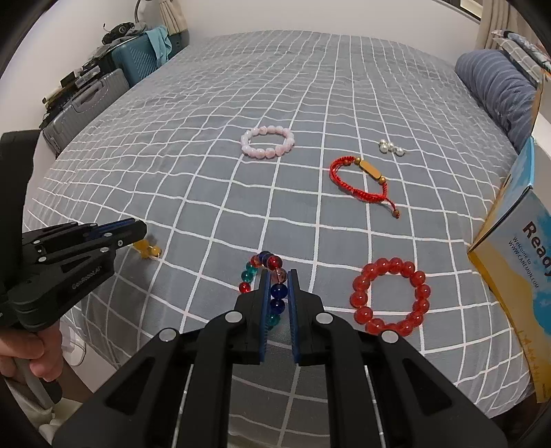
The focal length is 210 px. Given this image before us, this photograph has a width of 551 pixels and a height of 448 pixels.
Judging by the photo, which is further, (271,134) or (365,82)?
(365,82)

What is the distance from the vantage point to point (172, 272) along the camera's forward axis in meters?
0.177

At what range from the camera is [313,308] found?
8.1 cm

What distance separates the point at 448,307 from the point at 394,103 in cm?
41.5

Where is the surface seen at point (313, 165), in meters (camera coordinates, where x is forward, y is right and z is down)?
(0.236, 0.036, -0.068)

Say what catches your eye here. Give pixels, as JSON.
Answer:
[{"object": "pink bracelet", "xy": [268, 142]}, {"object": "mixed bracelet", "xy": [277, 293]}, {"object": "red bead bracelet", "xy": [391, 297]}, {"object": "red cord bracelet", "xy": [362, 179]}, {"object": "striped pillow", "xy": [499, 90]}]

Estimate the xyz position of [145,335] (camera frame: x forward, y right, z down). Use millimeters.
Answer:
(142, -123, 100)

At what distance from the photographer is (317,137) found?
0.266m

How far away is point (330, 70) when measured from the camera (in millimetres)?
490

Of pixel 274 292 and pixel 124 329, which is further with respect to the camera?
pixel 124 329

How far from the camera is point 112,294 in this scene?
15.9 cm

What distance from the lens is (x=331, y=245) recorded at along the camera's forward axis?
0.184m

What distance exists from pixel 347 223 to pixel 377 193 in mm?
52

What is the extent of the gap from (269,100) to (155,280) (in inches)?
13.99

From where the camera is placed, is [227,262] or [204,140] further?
[204,140]

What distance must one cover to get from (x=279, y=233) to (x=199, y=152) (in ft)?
0.555

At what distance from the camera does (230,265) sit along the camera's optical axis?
179 millimetres

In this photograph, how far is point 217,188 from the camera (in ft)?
0.744
